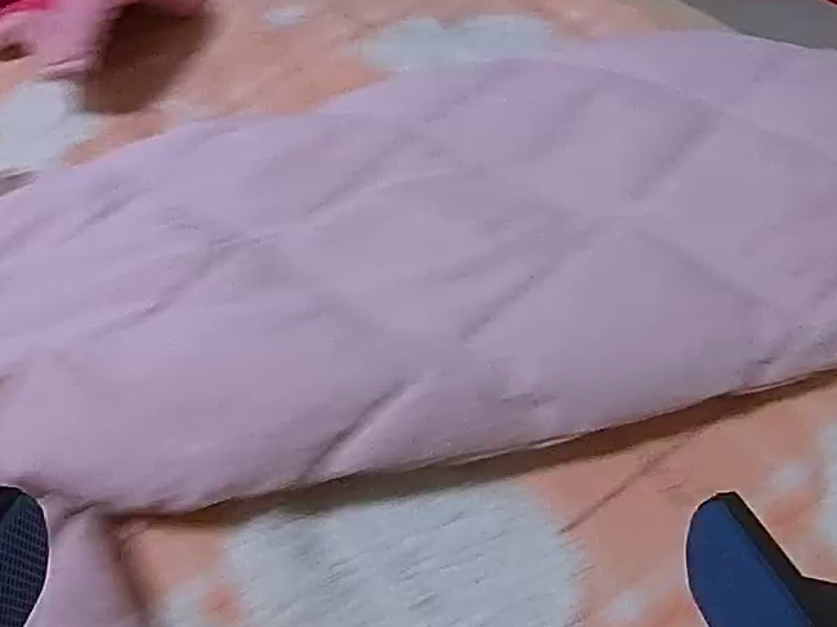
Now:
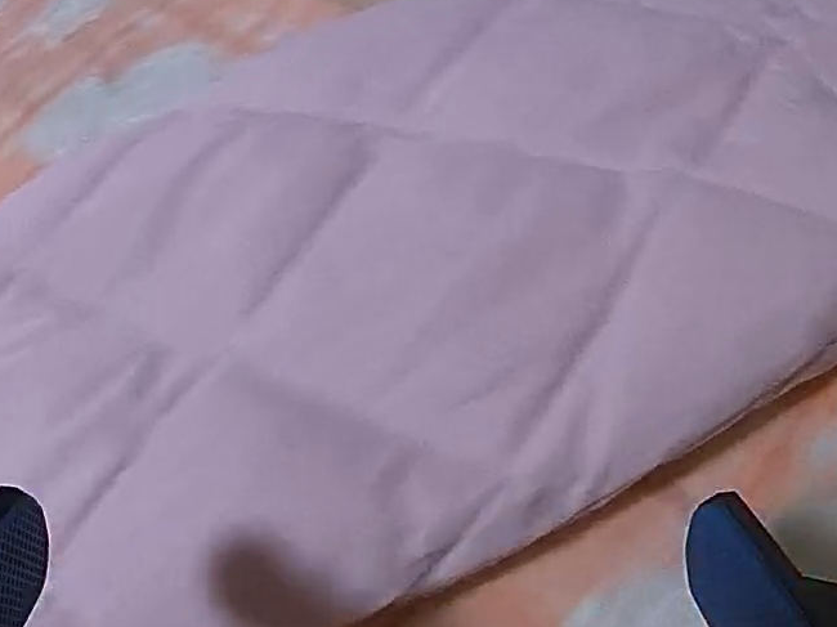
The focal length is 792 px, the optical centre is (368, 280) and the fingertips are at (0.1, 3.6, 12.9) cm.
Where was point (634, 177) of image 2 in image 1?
out of view
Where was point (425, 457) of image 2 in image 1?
[763, 303]
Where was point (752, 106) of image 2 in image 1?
out of view
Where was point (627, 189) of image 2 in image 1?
out of view
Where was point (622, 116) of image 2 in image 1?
out of view
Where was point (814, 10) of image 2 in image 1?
out of view
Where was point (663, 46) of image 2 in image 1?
out of view
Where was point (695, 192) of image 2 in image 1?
out of view
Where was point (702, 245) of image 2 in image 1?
out of view
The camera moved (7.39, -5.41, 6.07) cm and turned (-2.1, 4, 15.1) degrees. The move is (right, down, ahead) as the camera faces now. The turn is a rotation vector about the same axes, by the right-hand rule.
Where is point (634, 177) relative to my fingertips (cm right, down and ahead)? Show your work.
In image 1: out of view, so can't triangulate
Depth ≈ 15.5 cm
Right of the camera ≈ 5.4 cm
Down from the camera ≈ -2.1 cm
Offset = (right, down, depth) - fingertips = (5.4, -2.1, 15.5) - (0.1, 3.6, 12.9) = (5.3, -5.7, 2.6) cm
If I closed now, would that point be between the fingertips? no
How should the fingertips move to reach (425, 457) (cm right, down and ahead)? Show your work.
In image 1: (763, 303)
Lens distortion: noticeable, but triangulation still works here
Corrected for the turn = (763, 303) rotated by (2.1, -4, -15.1) degrees = (686, 180)
Disparity in y = 180 - 457 = -277 px
Pixels from centre = 180 - 280 = -100 px
Depth = (focal length × move down - pixels from centre × move ahead) / disparity = (792 × (-5.41) - (-100) × 6.07) / (-277) = (-4284.72 - (-607)) / (-277) = -3677.72 / (-277) = 13.3 cm
Right of the camera = (x - centre x) × depth / focal length = (425 - 368) × 13.3 / 792 = 1.0 cm
Down from the camera = (y - centre y) × depth / focal length = (457 - 280) × 13.3 / 792 = 3.0 cm
Offset = (right, down, depth) - fingertips = (1.0, 3.0, 13.3) - (0.1, 3.6, 12.9) = (0.9, -0.6, 0.4) cm
If I closed now, would that point be between the fingertips? yes
